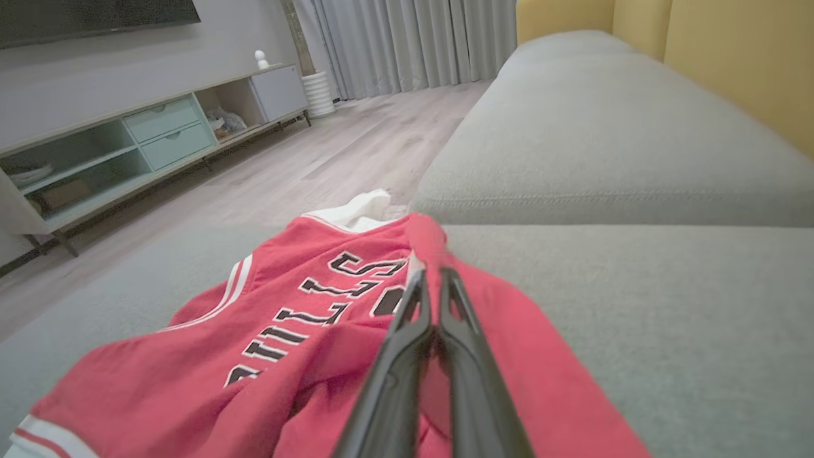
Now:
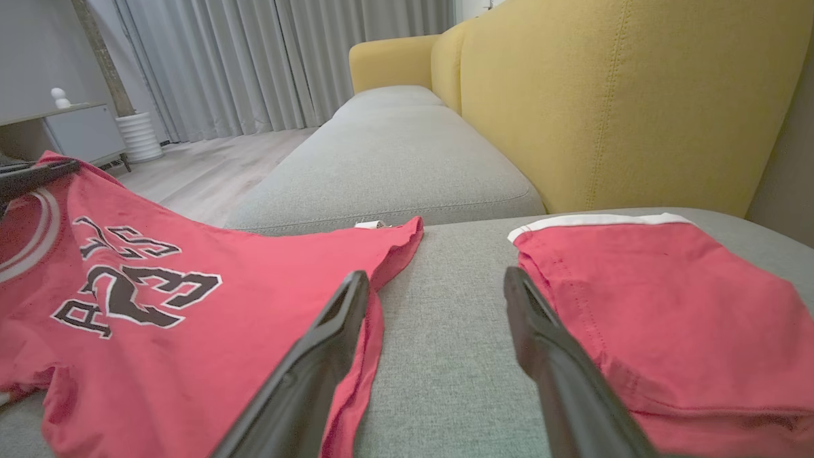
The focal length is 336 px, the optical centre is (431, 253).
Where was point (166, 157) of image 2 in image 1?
[338, 113]
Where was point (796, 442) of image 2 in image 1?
out of view
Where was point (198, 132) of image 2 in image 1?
[363, 89]
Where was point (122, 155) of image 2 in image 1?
[304, 111]
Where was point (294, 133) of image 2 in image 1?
[448, 90]
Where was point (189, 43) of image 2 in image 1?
[361, 1]
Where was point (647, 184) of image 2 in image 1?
out of view
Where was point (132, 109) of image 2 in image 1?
[313, 69]
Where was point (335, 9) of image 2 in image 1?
out of view
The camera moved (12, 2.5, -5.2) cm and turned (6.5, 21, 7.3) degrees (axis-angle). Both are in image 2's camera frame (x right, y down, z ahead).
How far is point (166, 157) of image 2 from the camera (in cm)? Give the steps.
In image 1: (338, 113)
Lens distortion: small
Corrected for the turn = (338, 113) rotated by (-6.5, -21, -7.3) degrees = (172, 156)
Parallax in x = 172 − 166 = 6 px, too small to triangulate
Estimated depth ≈ 270.6 cm
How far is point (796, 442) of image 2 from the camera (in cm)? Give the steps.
In image 1: out of view, so can't triangulate
Estimated depth ≈ 13.0 cm
